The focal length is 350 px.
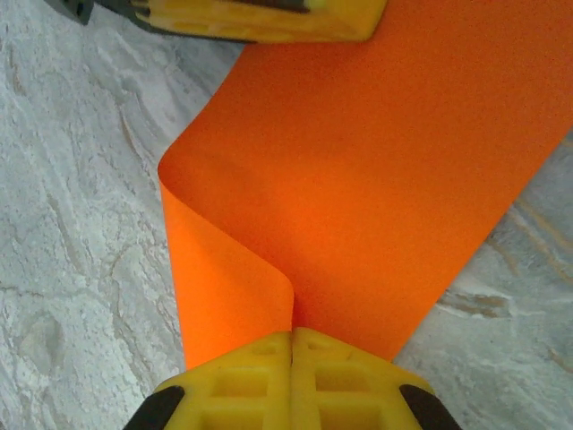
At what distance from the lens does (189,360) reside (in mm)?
124

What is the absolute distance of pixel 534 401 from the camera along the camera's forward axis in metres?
0.08

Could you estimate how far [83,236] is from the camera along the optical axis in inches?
6.17

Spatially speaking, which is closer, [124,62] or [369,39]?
[369,39]

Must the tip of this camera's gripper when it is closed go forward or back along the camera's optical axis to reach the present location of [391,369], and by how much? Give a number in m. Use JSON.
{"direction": "back", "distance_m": 0.024}

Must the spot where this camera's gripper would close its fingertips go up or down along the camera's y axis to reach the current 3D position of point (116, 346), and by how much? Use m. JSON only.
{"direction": "down", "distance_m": 0.019}

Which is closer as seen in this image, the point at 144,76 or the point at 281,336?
the point at 281,336

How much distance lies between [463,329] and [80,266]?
0.507 ft

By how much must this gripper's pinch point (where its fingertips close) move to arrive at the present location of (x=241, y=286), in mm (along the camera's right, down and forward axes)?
(-16, -13, 20)

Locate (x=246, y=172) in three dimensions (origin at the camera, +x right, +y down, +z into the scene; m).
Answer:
(-0.014, -0.014, 0.116)

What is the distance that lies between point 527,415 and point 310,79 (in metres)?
0.11

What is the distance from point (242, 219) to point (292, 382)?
0.06 metres

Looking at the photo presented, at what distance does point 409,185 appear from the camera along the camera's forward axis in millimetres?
94

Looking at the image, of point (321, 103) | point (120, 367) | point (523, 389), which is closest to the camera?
point (523, 389)

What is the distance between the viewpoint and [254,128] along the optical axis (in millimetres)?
116

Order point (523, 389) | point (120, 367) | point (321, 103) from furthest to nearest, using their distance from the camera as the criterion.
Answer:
point (120, 367) > point (321, 103) > point (523, 389)

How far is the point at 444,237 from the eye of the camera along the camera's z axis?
9.1 centimetres

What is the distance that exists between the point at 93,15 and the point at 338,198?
15.0 cm

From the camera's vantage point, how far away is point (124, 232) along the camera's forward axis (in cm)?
14.6

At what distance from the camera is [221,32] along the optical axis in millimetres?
101

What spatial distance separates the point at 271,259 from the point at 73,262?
4.13 inches

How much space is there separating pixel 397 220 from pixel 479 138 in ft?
0.10

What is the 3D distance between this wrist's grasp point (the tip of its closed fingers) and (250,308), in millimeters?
23

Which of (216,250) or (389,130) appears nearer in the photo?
(389,130)

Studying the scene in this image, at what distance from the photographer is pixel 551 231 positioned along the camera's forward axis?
8.4 cm

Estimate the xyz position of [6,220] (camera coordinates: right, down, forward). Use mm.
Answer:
(-149, 3, 184)

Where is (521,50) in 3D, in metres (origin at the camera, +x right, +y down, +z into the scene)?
(0.057, -0.040, 0.084)
